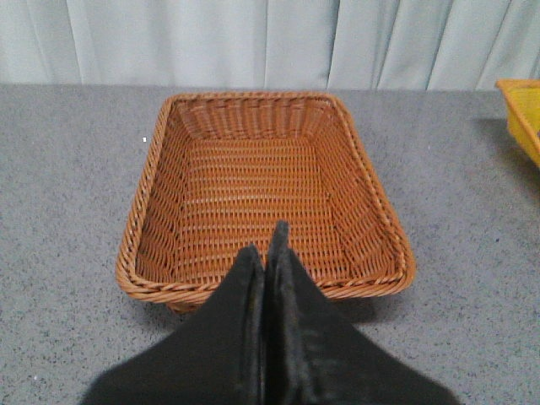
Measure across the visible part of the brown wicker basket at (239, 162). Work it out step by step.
Actual size ≈ 24.5 cm
Opposite edges: (131, 206), (381, 187)
Size in pixels = sqrt((381 - 131)^2 + (206 - 187)^2) = 251 px
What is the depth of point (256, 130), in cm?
59.1
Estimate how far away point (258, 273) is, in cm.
10.8
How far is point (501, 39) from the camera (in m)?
0.72
